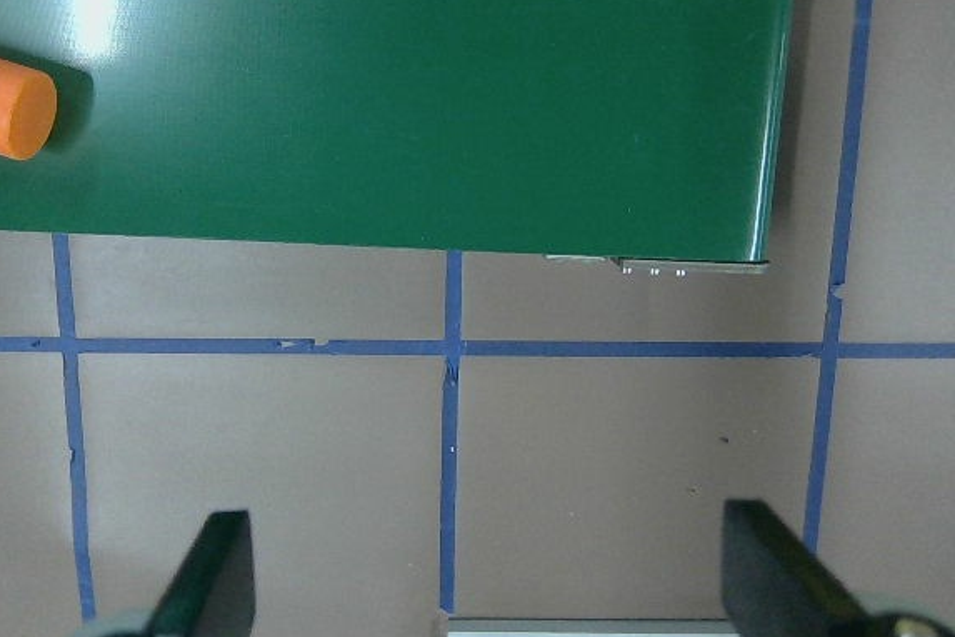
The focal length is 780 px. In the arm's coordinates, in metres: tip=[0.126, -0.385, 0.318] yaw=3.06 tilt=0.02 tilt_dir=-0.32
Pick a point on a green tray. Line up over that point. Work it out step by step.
Green tray: at (552, 105)
Going straight down, the gripper lands at: (456, 280)
Gap right in the image ≈ 0.050 m
Gap up in the image ≈ 0.100 m
Image right, in the arm's axes = (cos(yaw), sin(yaw)) = (cos(3.06), sin(3.06)) = (-0.997, 0.082)
Image up, in the arm's axes = (-sin(yaw), cos(yaw)) = (-0.082, -0.997)
Move = gap right × image right + gap up × image up = 0.050 × (-0.997, 0.082) + 0.100 × (-0.082, -0.997) = (-0.058, -0.096) m
Goal = tip + move = (0.126, -0.385) + (-0.058, -0.096) = (0.068, -0.481) m
Length of the move = √((-0.058)² + (-0.096)²) = 0.112 m
Lined up before moving (within 0.02 m)? 0.112 ≥ 0.02, so no
